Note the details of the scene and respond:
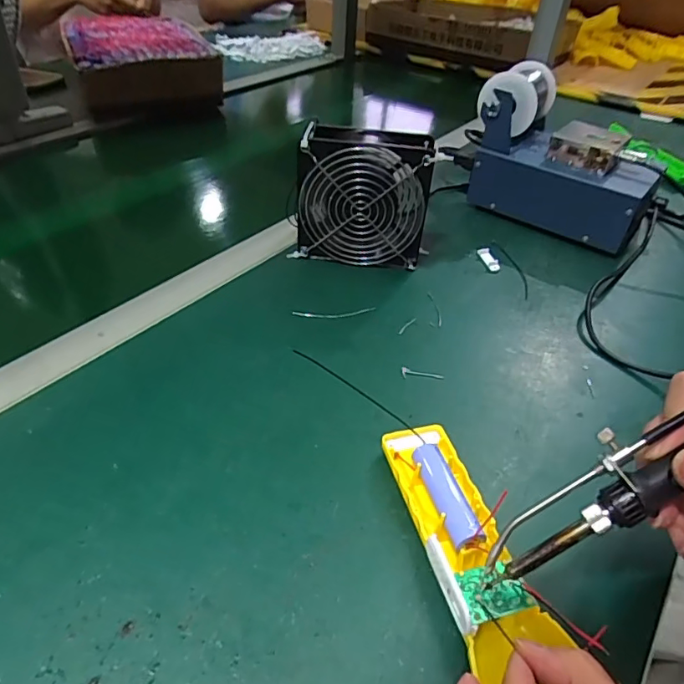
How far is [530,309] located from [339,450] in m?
0.24

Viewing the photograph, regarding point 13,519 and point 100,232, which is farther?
point 100,232

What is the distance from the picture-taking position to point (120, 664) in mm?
246

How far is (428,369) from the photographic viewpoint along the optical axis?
406 millimetres

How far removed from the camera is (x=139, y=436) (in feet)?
1.13

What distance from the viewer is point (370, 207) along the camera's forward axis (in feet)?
1.52

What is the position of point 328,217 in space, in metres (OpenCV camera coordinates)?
(-0.013, -0.117, 0.479)

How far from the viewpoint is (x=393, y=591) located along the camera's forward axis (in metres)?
0.28

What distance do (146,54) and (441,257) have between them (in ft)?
1.92

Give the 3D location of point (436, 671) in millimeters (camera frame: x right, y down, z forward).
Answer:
(46, 161, 248)

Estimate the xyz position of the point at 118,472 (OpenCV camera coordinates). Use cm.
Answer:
(-14.2, 8.3, 32.3)

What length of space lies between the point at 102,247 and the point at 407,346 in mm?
690

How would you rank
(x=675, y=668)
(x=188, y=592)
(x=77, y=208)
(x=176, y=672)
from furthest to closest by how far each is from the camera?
(x=77, y=208) > (x=675, y=668) > (x=188, y=592) > (x=176, y=672)

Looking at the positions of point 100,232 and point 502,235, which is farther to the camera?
point 100,232

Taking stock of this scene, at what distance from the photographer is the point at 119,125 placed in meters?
0.81

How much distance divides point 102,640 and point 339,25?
1.14 m

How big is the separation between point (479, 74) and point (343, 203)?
0.74 m

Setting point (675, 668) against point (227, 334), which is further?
point (227, 334)

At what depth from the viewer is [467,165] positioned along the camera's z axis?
59.3cm

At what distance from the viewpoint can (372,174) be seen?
44.7 centimetres

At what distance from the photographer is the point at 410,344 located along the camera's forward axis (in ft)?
1.41

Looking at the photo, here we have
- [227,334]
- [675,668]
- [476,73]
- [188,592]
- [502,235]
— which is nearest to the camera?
[188,592]

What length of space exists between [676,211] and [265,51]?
0.89 m
